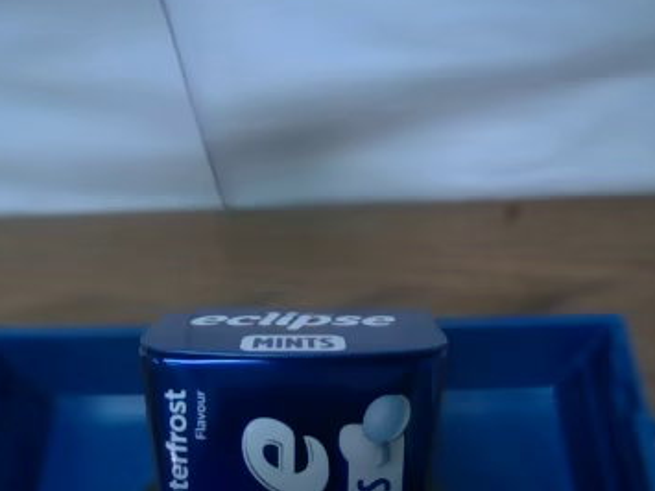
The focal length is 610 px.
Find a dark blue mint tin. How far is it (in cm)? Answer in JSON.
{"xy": [296, 394], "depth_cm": 6.1}
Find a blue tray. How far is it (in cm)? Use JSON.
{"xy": [548, 464], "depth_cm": 31.9}
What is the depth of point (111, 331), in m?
0.278
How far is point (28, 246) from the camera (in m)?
0.406
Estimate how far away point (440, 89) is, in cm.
30.2
